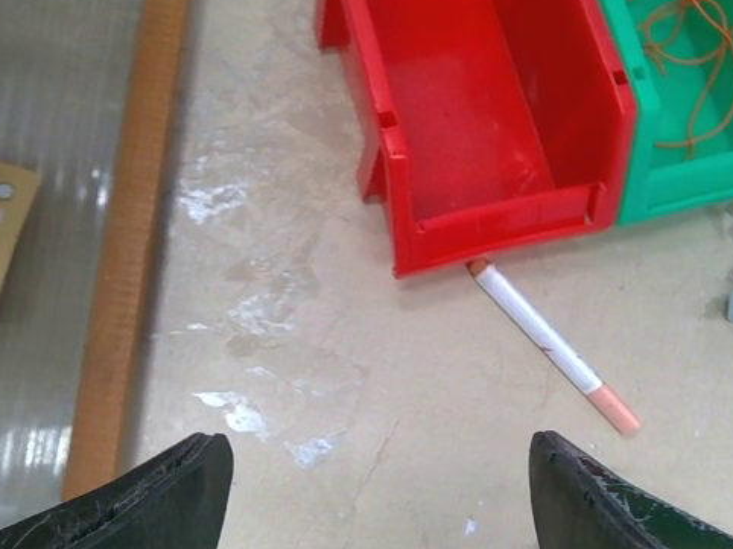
If you faced the camera, which of your ears, right or left, would be nearer to the white crayon-like stick at <502, 291>?
[A] right [B] left
[B]
Within the frame, could more equal-width items be lined up side by side to the right of the white crayon-like stick at <502, 291> than to its left?
[A] yes [B] no
[B]
Would the red plastic bin at <484, 67> get closer to the centre if the camera's view shifted left?
[A] yes [B] no
[B]
